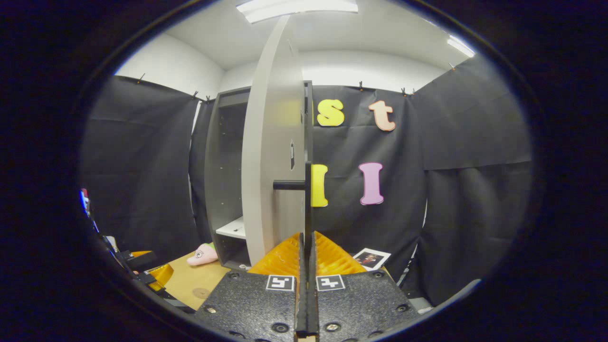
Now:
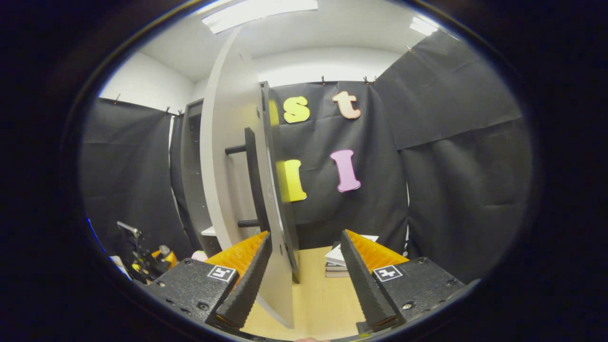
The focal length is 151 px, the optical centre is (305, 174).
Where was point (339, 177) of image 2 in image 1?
[364, 190]
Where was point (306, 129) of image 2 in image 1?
[338, 135]
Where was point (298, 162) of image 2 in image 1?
[325, 168]
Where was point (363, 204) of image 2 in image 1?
[381, 219]
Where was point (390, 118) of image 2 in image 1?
[423, 135]
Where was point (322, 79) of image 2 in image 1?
[360, 84]
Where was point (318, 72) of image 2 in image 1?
[357, 77]
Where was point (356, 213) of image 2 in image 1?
[372, 227]
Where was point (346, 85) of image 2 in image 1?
[384, 94]
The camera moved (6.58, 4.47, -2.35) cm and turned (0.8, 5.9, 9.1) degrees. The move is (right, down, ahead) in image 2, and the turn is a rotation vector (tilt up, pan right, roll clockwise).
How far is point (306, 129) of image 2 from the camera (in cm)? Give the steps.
Same point in image 1: (338, 135)
Lens distortion: too large to triangulate
Estimated depth: about 97.3 cm
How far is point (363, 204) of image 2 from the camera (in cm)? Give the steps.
Same point in image 1: (381, 219)
Lens distortion: too large to triangulate
Estimated depth: about 91.9 cm
